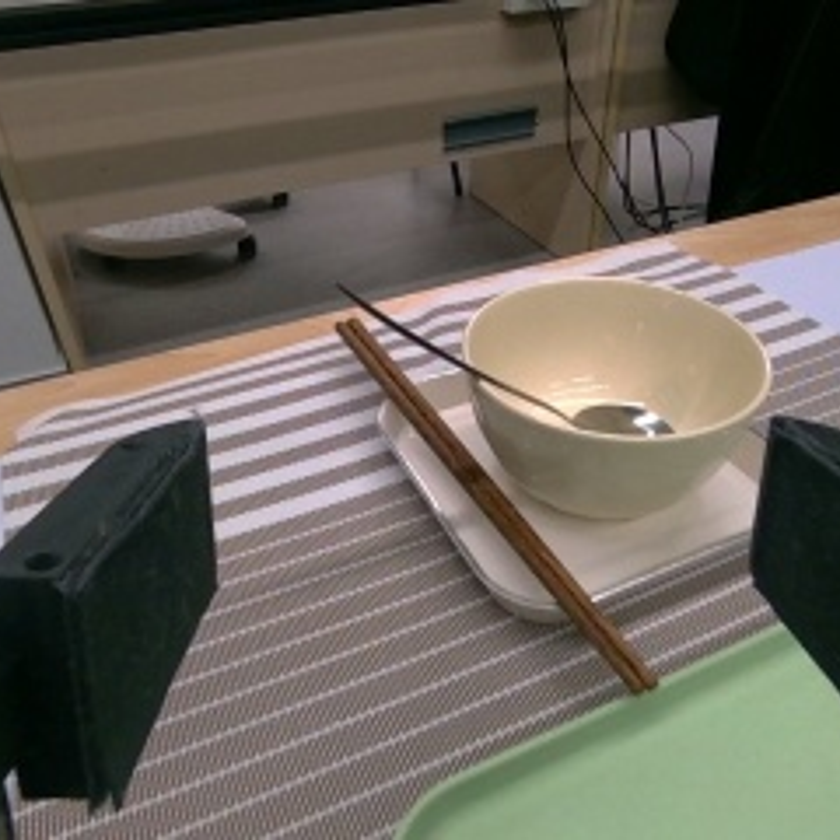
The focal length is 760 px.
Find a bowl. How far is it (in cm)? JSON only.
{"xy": [589, 341], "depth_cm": 35.6}
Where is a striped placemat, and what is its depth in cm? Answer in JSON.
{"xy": [365, 677], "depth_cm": 26.5}
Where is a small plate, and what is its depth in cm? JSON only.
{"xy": [614, 551], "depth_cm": 30.3}
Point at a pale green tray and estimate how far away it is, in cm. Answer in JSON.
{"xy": [733, 757], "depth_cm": 23.6}
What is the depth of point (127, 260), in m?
1.901
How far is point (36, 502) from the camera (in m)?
0.341
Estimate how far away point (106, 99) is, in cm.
121.9
